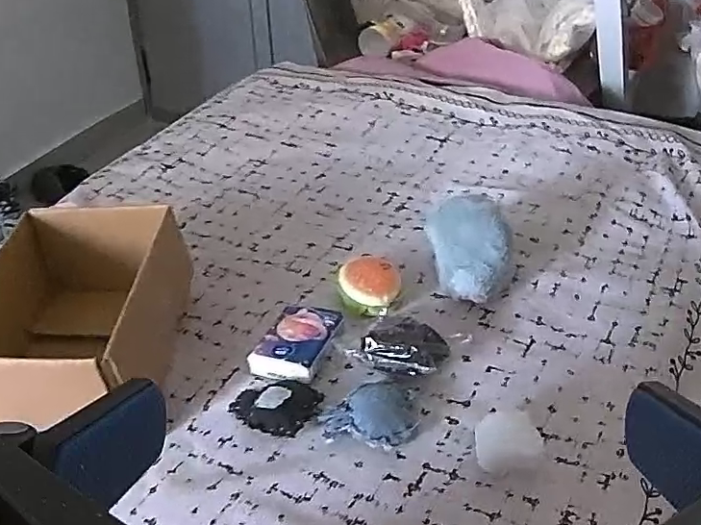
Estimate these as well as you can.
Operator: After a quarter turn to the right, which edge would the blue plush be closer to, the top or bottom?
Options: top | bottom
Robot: bottom
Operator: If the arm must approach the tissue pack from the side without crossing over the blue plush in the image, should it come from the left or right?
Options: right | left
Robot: left
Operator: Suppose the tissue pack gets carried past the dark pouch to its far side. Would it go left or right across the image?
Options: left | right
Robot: right
